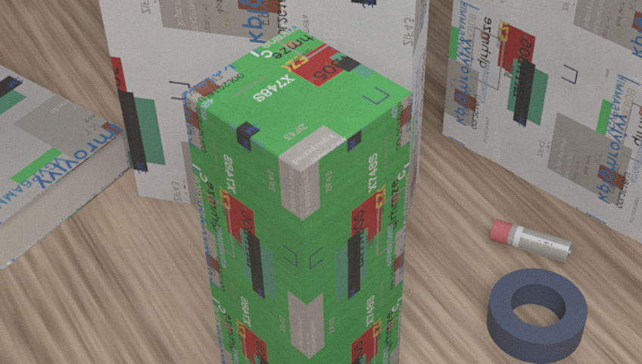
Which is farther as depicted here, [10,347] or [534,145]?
[534,145]

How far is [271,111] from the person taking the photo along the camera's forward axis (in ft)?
1.350

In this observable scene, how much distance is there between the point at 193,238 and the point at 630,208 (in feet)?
0.925

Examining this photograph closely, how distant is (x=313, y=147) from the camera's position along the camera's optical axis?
1.297 ft

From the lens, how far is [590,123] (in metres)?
0.625

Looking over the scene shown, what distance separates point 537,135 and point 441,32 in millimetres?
189

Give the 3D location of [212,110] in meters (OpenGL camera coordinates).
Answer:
(-0.045, 0.029, -0.413)

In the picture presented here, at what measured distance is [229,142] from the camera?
1.360 ft

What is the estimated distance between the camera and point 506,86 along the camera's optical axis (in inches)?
25.97

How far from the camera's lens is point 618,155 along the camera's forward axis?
24.54 inches

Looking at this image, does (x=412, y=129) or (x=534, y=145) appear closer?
(x=412, y=129)

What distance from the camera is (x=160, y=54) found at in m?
0.600

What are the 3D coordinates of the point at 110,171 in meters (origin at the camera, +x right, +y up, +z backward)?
(-0.146, 0.008, -0.699)

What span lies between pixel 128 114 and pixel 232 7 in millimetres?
120

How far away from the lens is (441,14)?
842mm

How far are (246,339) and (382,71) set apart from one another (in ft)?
0.557

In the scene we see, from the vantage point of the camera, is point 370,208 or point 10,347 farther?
point 10,347
